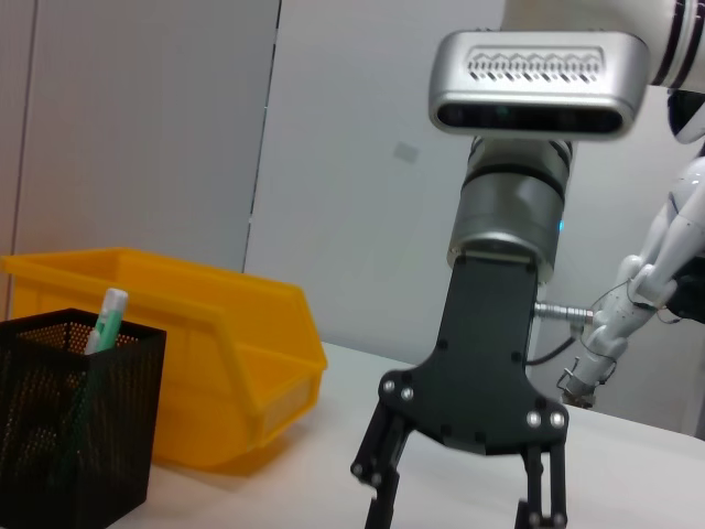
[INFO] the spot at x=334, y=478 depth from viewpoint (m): 0.50
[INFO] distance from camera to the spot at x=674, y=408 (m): 2.44
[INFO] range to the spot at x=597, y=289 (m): 2.44
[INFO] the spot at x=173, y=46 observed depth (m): 0.69
